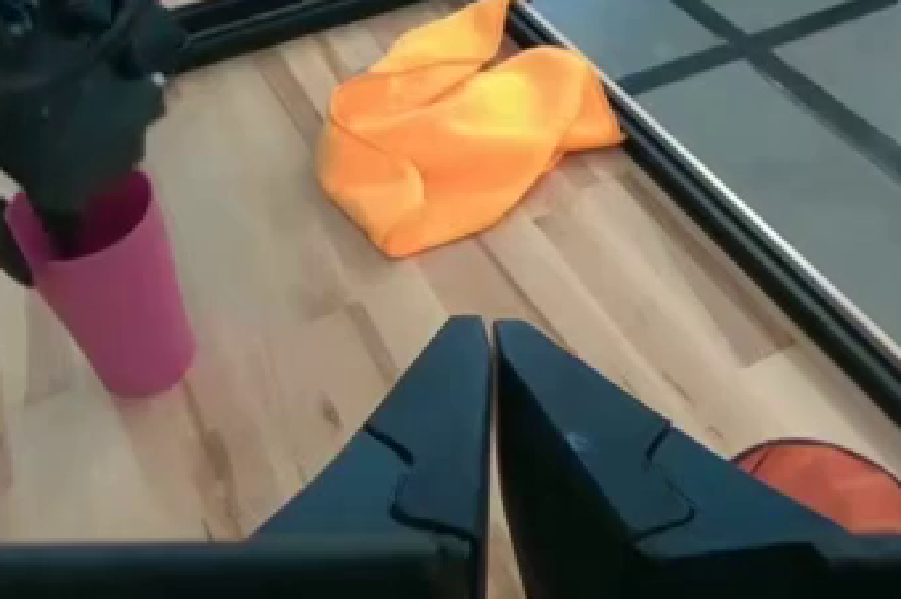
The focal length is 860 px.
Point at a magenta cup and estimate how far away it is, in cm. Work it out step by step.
Position in the image: (107, 290)
Endpoints: (49, 303), (172, 273)
Size in pixels = √((172 - 49)² + (303 - 273)²) = 127 px
Actual size ≈ 6.3 cm
Distance = focal length × actual size / size in pixels = 860 × 6.3 / 127 = 42.7 cm
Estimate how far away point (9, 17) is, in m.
0.304
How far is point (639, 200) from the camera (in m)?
0.614
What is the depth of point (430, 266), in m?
0.580
